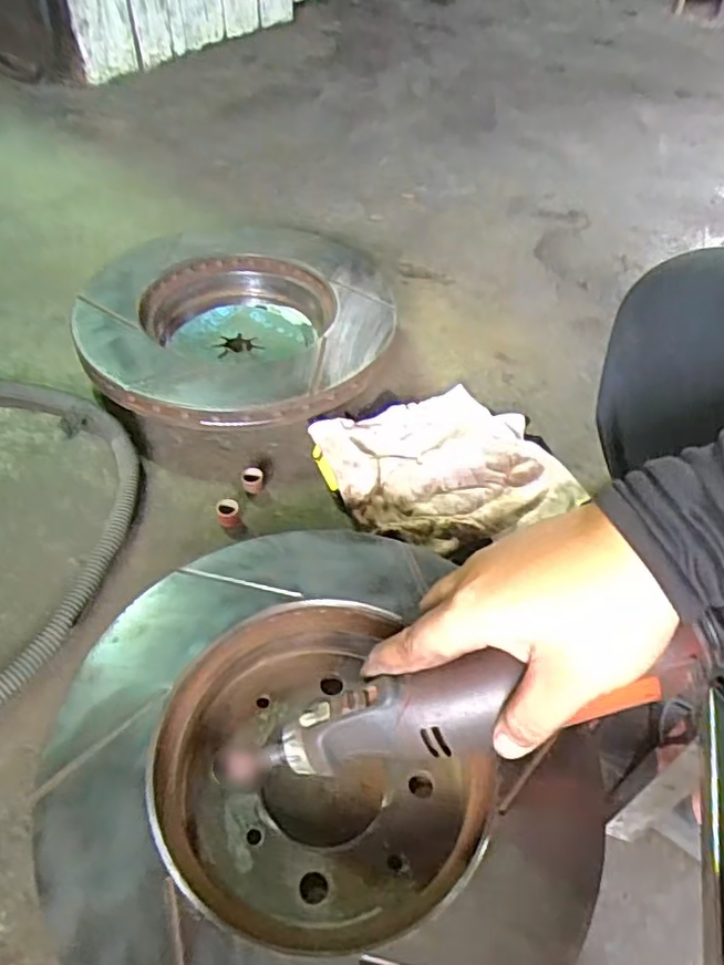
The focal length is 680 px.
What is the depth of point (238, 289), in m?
0.552
